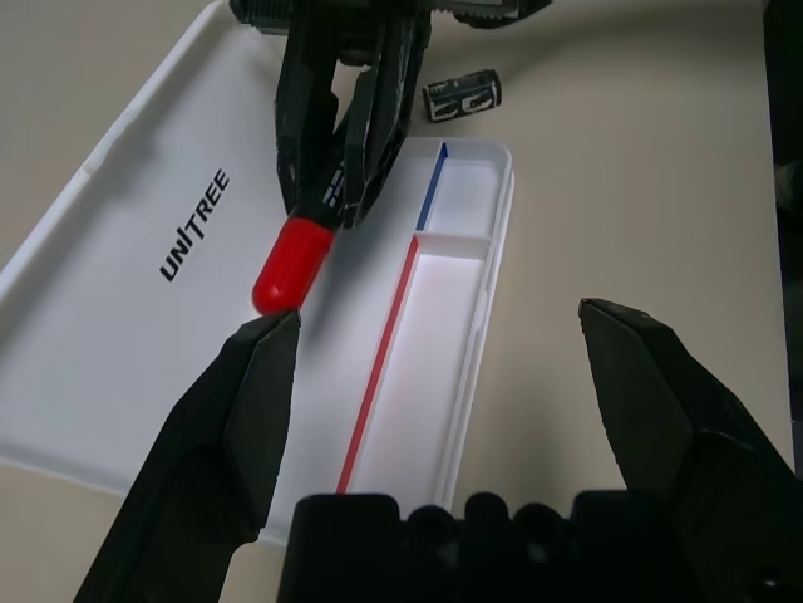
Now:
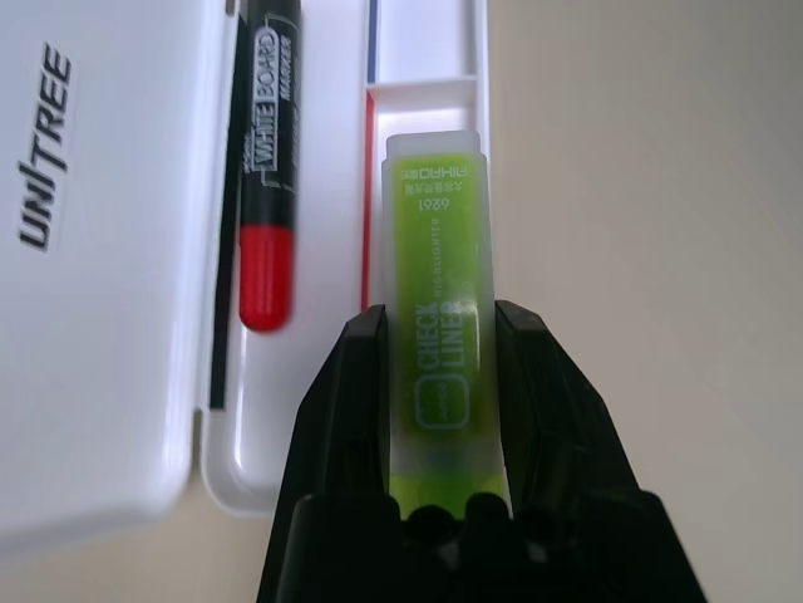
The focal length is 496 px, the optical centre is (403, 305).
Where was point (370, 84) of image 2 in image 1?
[418, 231]
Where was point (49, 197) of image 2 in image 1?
[186, 251]
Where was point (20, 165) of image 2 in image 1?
[179, 229]
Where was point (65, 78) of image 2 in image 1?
[223, 187]
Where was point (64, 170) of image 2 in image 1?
[201, 237]
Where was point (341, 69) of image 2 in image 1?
[400, 220]
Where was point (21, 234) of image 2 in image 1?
[162, 268]
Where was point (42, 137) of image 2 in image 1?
[196, 216]
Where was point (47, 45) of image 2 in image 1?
[220, 169]
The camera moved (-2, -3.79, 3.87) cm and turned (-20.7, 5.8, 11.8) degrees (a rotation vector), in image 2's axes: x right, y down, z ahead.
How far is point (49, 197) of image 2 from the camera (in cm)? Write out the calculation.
Same point in image 1: (186, 251)
Lens distortion: small
With the camera's turn undone = (186, 251) rotated by (20.7, -5.8, -11.8) degrees = (70, 107)
Shift in y = 107 - 197 = -90 px
Pixels from centre = 107 - 305 = -198 px
Depth = (focal length · move down - pixels from centre · move ahead) / shift = (496 · (-3.79) - (-198) · 3.87) / (-90) = (-1879.84 - (-766.26)) / (-90) = -1113.58 / (-90) = 12.4 cm
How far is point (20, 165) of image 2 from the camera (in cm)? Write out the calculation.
Same point in image 1: (179, 229)
Lens distortion: small
With the camera's turn undone = (179, 229) rotated by (20.7, -5.8, -11.8) degrees = (50, 82)
Shift in y = 82 - 165 = -83 px
Pixels from centre = 82 - 305 = -223 px
Depth = (focal length · move down - pixels from centre · move ahead) / shift = (496 · (-3.79) - (-223) · 3.87) / (-83) = (-1879.84 - (-863.01)) / (-83) = -1016.83 / (-83) = 12.3 cm
